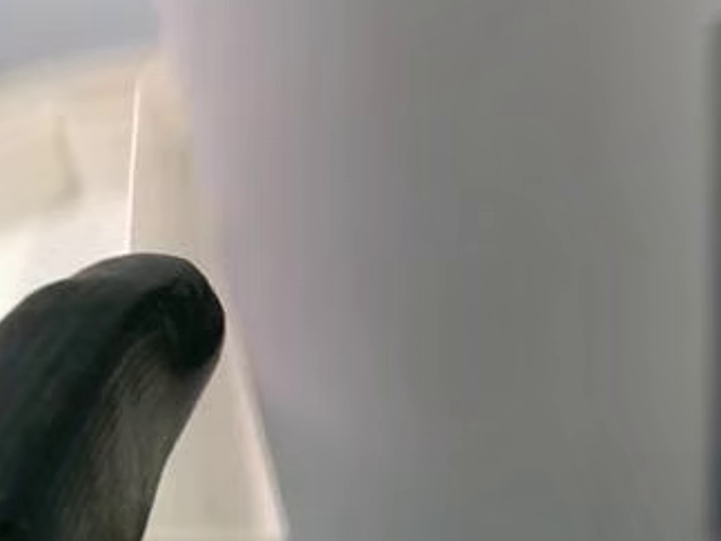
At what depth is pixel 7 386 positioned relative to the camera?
6.8cm

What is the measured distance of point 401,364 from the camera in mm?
77

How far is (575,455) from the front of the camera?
7.7 centimetres

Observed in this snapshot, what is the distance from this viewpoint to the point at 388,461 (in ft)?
0.26

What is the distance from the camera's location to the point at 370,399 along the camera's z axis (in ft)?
0.26

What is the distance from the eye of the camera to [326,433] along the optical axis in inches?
3.29

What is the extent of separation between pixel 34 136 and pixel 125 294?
289 millimetres

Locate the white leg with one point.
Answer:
(439,132)

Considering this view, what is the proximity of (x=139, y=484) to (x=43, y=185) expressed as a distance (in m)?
0.28

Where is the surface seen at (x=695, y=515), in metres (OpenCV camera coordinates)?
(0.030, 0.022, 0.081)

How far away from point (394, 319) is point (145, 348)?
0.073 feet

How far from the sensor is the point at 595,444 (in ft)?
0.25

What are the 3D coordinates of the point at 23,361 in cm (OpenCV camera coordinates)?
(-2.6, 0.7, 7.1)

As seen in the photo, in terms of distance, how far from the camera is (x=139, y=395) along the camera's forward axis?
7.9cm
